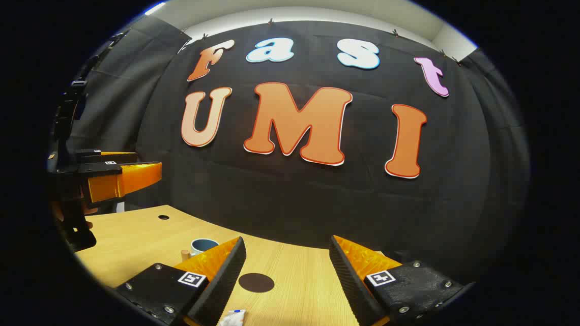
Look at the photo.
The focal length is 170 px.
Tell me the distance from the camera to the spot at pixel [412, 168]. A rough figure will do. roughly 17 inches
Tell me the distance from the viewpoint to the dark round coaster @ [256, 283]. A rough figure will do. roughly 11 inches
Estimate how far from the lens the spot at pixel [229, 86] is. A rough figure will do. roughly 24 inches
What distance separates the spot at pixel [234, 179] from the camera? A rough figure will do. roughly 23 inches
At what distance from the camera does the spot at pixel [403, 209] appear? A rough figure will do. roughly 18 inches
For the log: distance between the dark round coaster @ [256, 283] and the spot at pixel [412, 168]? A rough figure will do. roughly 24 inches
